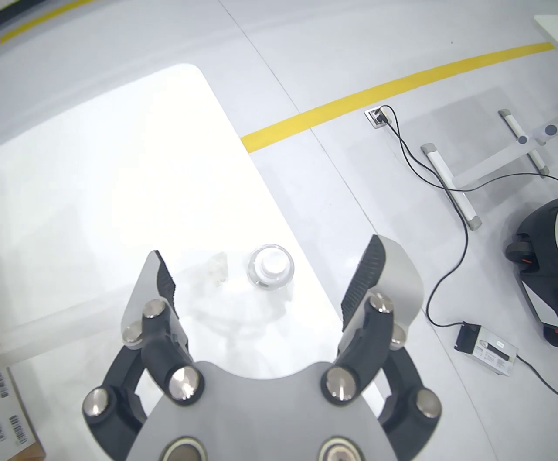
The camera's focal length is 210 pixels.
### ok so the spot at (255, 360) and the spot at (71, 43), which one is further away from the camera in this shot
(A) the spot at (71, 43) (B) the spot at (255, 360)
(A)

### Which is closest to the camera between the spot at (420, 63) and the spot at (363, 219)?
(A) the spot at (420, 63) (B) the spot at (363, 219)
(B)

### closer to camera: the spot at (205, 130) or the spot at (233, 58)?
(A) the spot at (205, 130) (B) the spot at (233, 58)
(A)

